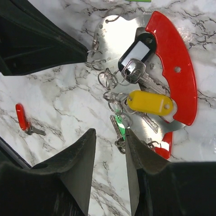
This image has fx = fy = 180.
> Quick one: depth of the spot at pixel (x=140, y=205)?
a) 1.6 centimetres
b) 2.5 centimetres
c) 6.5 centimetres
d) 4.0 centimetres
c
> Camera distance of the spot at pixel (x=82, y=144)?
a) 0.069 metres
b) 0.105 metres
b
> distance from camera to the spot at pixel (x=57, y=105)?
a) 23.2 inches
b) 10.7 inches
b
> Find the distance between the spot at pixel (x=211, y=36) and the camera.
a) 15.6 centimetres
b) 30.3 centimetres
a
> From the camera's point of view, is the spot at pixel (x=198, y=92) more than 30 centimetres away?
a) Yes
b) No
b
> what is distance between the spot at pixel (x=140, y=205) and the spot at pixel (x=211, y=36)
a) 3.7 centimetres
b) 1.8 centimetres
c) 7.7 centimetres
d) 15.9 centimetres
d
